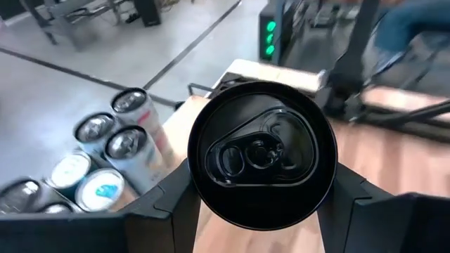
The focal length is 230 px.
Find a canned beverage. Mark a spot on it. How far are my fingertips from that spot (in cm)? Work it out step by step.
Where the fingertips would meet: at (247, 168), depth ≈ 11.0 cm
Canned beverage: at (131, 153), depth ≈ 26.5 cm
Forward = object depth - fingertip depth = 26.5 - 11.0 = 15.5 cm
Right of the fingertips ≈ -12.0 cm
Down from the fingertips ≈ 1.0 cm
Distance = √(forward² + right² + down²) = √(15.5² + (-12.0)² + 1.0²) = 19.6 cm
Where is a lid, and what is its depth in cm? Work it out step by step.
Position in the image: (263, 153)
Edge pixels: (248, 83), (277, 228)
Apparent size = √((277 - 248)² + (228 - 83)²) = 148 px
Physical size ≈ 5.6 cm
Distance from the camera = focal length × physical size / apparent size = 230 × 5.6 / 148 = 8.7 cm
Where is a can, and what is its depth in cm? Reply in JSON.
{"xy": [97, 126], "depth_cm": 30.0}
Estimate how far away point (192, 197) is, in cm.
7.0
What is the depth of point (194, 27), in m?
3.128
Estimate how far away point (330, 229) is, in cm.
6.7
